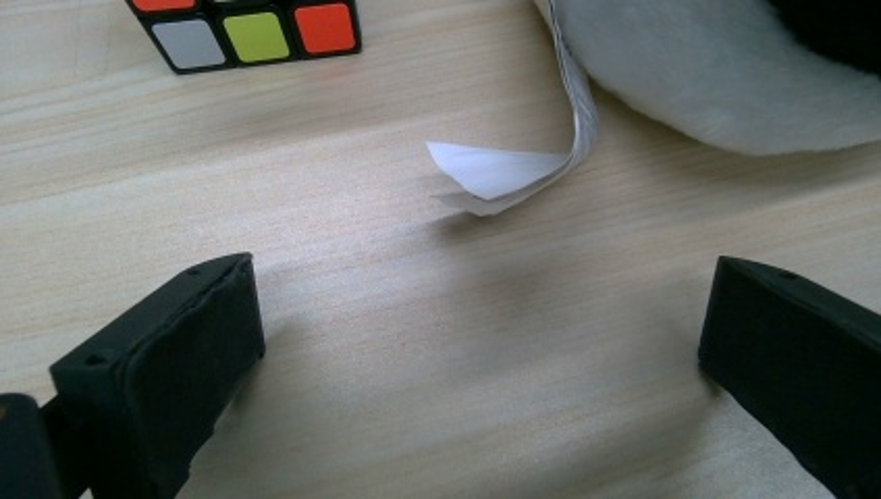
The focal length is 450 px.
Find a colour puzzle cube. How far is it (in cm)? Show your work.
Location: (212, 36)
Opposite edges: (150, 37), (360, 37)
Apparent size = 360 - 150 = 210 px
Real size ~ 5.6 cm
Depth = focal length * real size / apparent size = 450 * 5.6 / 210 = 12.0 cm
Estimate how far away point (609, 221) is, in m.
0.111
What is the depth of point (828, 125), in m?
0.082
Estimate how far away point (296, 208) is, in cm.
11.2
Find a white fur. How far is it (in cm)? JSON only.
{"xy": [701, 61], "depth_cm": 8.4}
